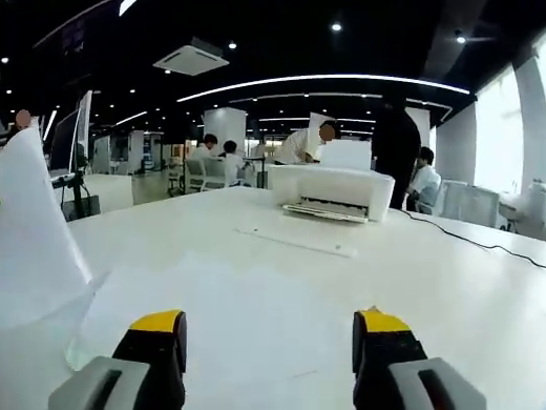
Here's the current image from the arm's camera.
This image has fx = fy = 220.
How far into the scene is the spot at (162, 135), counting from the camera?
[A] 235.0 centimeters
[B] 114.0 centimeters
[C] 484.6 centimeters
[C] 484.6 centimeters
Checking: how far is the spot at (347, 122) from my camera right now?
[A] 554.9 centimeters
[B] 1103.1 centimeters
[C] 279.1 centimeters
[A] 554.9 centimeters
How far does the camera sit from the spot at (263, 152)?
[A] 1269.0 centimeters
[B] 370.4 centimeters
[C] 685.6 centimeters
[B] 370.4 centimeters
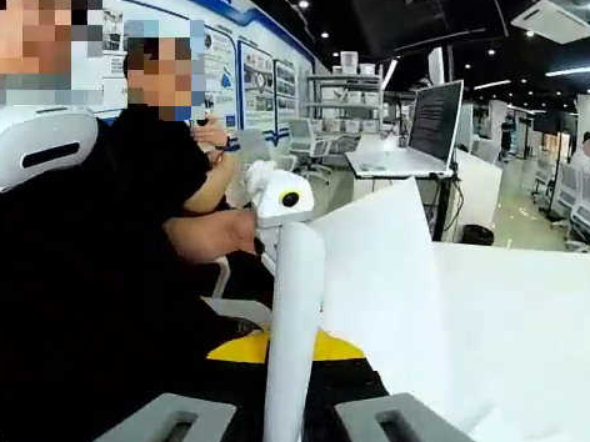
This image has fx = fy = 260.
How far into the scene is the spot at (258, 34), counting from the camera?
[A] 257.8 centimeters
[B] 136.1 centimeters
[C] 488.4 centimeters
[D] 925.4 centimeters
[A] 257.8 centimeters
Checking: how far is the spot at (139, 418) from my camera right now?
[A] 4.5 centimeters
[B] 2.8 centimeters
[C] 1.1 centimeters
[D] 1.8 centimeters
[A] 4.5 centimeters
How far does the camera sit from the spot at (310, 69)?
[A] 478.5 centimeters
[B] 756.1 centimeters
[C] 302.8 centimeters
[A] 478.5 centimeters
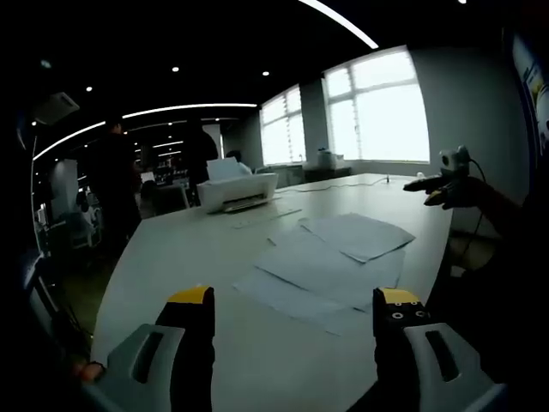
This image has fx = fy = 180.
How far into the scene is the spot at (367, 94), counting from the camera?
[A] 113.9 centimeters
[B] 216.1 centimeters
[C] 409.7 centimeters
[B] 216.1 centimeters
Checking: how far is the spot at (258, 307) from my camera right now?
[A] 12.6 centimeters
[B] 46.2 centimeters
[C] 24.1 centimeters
[C] 24.1 centimeters
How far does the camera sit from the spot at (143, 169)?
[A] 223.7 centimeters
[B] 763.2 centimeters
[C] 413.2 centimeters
[A] 223.7 centimeters
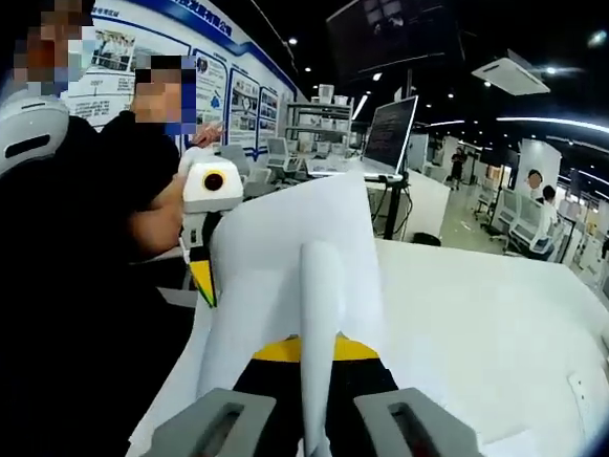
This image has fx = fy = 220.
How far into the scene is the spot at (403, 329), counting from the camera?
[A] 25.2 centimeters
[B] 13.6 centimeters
[A] 25.2 centimeters
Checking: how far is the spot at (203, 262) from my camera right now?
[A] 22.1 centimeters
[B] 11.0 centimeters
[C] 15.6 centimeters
[A] 22.1 centimeters
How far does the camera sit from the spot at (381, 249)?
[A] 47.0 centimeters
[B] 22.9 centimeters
[A] 47.0 centimeters
